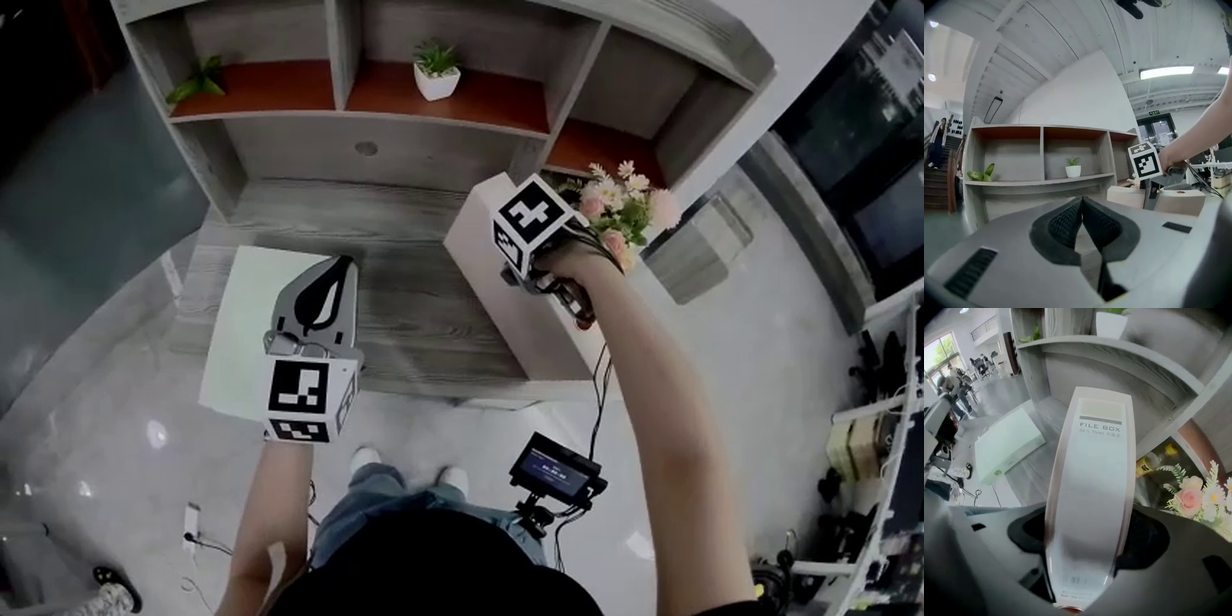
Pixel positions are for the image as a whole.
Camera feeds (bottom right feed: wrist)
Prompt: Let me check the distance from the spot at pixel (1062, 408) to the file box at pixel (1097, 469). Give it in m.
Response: Around 0.529 m, point to point.

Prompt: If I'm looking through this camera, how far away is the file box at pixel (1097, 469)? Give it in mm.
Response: It's 70 mm away.

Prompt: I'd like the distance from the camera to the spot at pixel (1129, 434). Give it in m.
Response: 0.076 m from the camera.

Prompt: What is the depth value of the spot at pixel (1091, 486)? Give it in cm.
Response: Roughly 6.8 cm from the viewpoint.

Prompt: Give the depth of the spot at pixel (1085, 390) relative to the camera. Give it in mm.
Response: Looks like 91 mm.

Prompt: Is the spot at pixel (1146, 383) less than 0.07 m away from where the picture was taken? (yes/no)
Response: no

